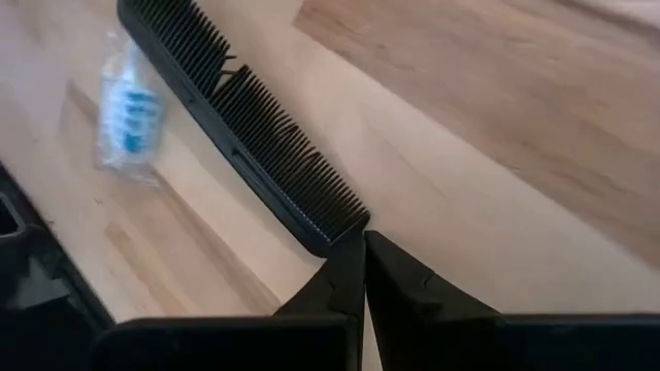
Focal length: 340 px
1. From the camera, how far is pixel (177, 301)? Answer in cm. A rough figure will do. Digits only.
16
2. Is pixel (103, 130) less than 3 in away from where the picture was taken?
no
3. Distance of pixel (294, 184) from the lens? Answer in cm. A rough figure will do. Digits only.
11
